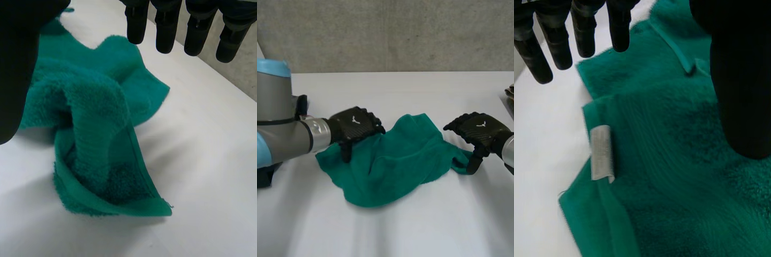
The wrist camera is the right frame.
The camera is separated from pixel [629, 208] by 19.6 centimetres.
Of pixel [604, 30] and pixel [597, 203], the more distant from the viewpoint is pixel [604, 30].
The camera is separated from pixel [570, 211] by 21.7 centimetres.
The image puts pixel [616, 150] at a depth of 23.8 centimetres.
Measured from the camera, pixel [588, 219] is 20.3 centimetres away.
